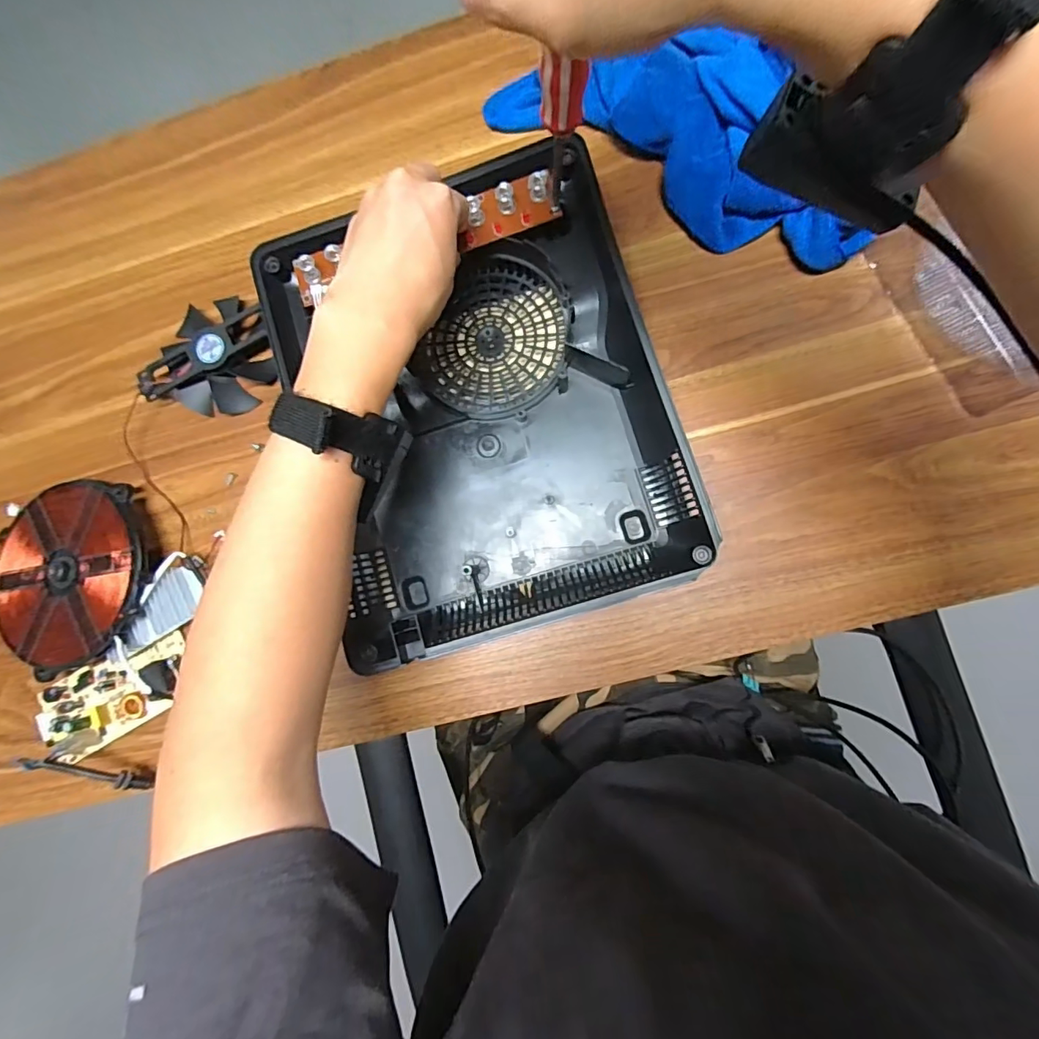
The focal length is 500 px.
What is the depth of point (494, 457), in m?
0.363
